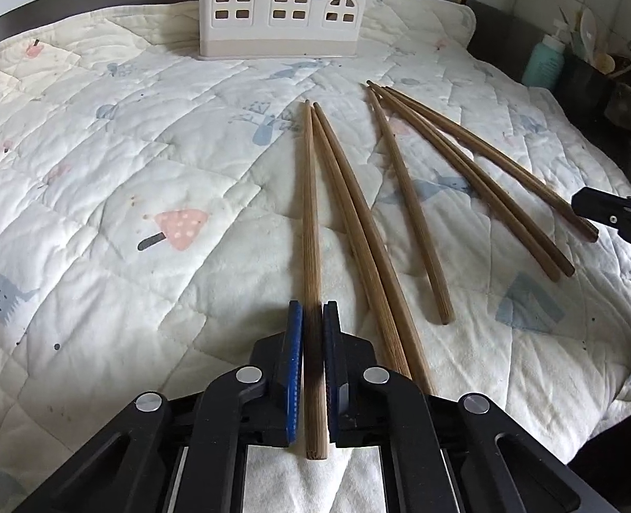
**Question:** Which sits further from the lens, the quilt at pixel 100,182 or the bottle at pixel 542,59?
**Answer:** the bottle

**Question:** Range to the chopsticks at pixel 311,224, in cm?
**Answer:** around 15.9 cm

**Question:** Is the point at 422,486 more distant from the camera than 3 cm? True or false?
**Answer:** true

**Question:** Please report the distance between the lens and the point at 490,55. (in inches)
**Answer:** around 20.8 in

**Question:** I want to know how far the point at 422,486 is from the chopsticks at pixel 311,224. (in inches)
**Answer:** around 5.1 in

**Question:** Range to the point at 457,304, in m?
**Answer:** around 0.144 m

